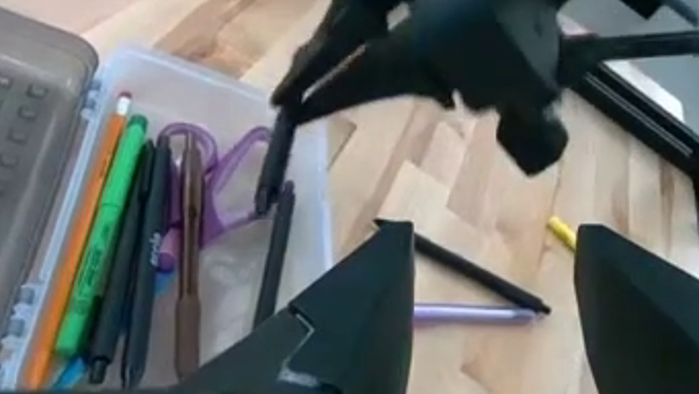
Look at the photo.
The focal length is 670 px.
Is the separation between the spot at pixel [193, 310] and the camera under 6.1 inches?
No.
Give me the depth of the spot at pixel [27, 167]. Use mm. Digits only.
363
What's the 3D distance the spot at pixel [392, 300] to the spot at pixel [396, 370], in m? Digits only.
0.013
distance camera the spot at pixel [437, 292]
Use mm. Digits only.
463
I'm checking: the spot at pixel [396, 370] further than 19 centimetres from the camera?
No.
